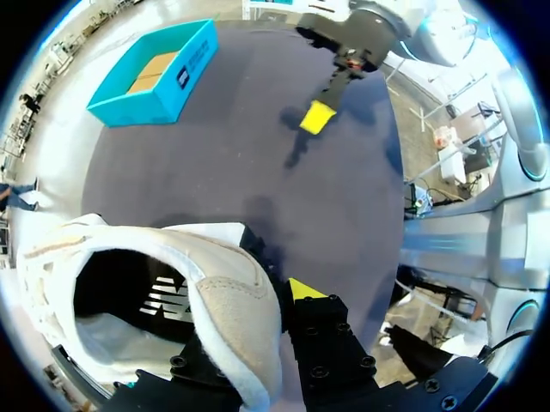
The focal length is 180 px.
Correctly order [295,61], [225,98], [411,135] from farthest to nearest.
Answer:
[411,135] → [295,61] → [225,98]

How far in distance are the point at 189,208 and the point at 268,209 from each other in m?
0.174

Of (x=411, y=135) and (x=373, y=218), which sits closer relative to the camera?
(x=373, y=218)

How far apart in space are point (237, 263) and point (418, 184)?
1.455 meters

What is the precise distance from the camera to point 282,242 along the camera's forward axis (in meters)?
0.379

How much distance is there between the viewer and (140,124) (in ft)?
1.240

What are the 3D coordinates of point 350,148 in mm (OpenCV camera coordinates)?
(197, -160, 420)

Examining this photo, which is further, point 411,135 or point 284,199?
point 411,135

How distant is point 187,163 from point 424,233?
0.881m

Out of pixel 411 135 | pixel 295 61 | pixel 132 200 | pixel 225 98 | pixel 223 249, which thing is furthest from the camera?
pixel 411 135

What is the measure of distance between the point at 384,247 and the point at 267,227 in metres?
0.306

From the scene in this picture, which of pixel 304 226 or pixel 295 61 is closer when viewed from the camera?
pixel 304 226

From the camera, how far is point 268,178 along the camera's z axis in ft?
1.284

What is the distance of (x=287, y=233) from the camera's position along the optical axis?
0.382 metres

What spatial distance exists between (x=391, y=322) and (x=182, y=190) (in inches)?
69.65

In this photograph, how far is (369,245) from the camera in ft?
1.302

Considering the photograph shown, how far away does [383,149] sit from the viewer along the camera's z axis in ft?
1.418

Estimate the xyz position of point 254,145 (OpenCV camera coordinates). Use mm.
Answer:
(-43, -149, 397)

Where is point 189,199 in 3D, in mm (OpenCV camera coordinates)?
(-186, -24, 371)

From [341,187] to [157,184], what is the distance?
43.8cm

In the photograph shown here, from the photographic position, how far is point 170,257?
6.8cm

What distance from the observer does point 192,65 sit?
1.122 ft

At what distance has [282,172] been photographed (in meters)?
0.396
